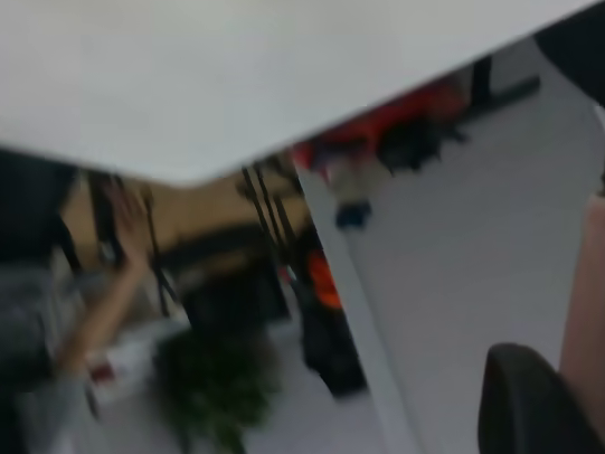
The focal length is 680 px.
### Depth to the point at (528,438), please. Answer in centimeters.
9.1cm.

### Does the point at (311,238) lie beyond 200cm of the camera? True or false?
True.

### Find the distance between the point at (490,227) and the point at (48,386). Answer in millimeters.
992mm.

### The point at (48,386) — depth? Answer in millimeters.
1471mm.

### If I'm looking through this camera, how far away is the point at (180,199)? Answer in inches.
110.4in.

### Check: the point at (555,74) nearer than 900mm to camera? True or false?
False.

